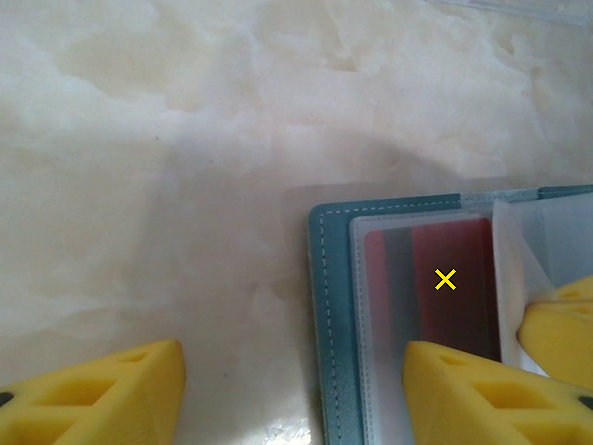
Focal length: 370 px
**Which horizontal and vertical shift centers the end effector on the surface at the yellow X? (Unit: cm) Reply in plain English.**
You point straight at the surface at the yellow X after moving 5.0 cm right and 0.4 cm up.

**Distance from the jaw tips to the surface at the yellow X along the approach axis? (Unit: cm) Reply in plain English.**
The along-axis distance from the fingertips to the surface at the yellow X works out to 3.0 cm.

